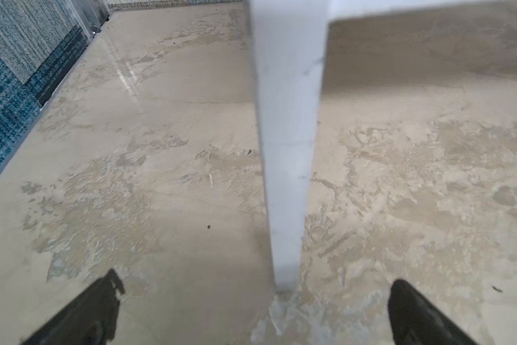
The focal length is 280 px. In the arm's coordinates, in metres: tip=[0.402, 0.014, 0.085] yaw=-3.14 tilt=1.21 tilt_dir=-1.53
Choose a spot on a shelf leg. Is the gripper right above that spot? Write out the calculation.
Shelf leg: at (284, 113)
Spot straight below the gripper: (264, 337)
Error right in the picture ≈ 0.013 m
Error up in the picture ≈ 0.015 m
Picture right, in the arm's axes = (cos(yaw), sin(yaw)) = (cos(-3.14), sin(-3.14)) = (-1.000, -0.002)
Picture up, in the arm's axes = (-sin(yaw), cos(yaw)) = (0.002, -1.000)
Move = error right × picture right + error up × picture up = 0.013 × (-1.000, -0.002) + 0.015 × (0.002, -1.000) = (-0.013, -0.015) m
Goal = tip + move = (0.402, 0.014) + (-0.013, -0.015) = (0.389, -0.001) m
Distance to move = √((-0.013)² + (-0.015)²) = 0.01985 m
Lined up (within 0.02 m)? 0.01985 < 0.02, so yes
